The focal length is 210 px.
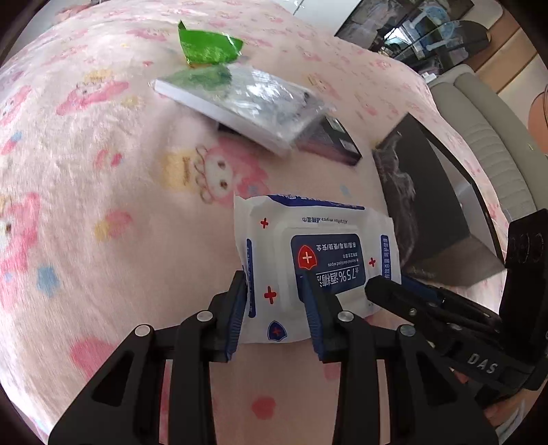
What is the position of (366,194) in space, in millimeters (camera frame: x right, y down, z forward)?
(119, -36, 247)

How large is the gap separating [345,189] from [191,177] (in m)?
0.16

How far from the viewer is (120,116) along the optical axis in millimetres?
134

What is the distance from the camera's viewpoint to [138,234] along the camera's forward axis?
0.11 meters

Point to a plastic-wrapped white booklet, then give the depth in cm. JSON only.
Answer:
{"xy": [240, 103], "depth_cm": 17.4}

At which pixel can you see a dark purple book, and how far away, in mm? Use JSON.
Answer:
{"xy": [329, 140], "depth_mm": 234}

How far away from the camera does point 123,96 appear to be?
144 mm

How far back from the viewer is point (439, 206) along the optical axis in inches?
7.34

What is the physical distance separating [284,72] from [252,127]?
25.0 centimetres

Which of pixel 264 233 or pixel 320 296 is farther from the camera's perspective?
pixel 264 233

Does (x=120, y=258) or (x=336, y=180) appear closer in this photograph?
(x=120, y=258)

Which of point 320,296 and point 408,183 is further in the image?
point 408,183

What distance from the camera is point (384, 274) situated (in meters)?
0.15

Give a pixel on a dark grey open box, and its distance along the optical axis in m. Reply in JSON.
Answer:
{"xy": [428, 205], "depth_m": 0.203}

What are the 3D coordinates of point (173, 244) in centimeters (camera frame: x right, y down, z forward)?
(-6.3, 1.4, 12.2)

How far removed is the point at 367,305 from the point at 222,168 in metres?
0.17

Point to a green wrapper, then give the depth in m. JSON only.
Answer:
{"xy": [209, 48], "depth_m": 0.202}

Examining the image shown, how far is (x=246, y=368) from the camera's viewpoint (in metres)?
0.10

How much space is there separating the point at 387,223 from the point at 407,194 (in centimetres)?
10.5

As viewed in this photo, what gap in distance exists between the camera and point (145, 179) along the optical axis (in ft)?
0.42

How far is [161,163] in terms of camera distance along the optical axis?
143 millimetres

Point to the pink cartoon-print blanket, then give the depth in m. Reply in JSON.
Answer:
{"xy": [103, 171], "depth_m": 0.112}
